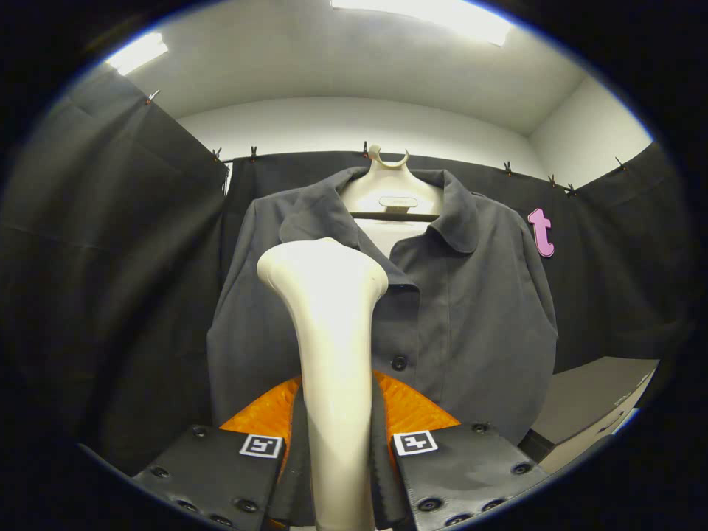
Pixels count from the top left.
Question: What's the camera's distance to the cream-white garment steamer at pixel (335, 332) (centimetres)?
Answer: 11.8

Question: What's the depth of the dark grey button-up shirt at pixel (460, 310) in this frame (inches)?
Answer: 10.0

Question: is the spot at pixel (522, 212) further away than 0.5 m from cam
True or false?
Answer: True

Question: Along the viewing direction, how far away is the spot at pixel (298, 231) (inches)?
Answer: 11.3

